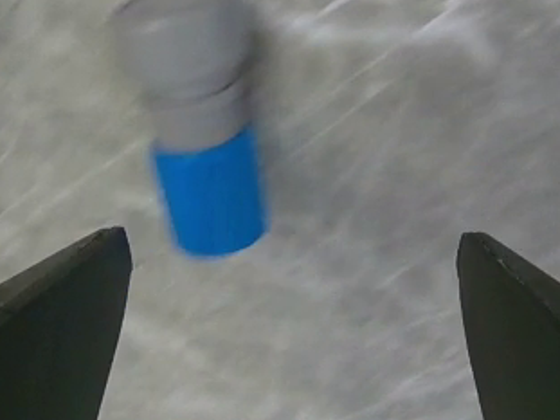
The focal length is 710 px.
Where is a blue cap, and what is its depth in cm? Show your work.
Pixel: (211, 188)
Edge pixels: (166, 206), (259, 186)
Apparent size = √((259 - 166)² + (206 - 186)²) = 95 px
Physical size ≈ 2.5 cm
Depth = focal length · physical size / apparent size = 710 · 2.5 / 95 = 18.7 cm
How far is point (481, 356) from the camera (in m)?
0.13
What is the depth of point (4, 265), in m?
0.21
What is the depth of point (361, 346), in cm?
23.7
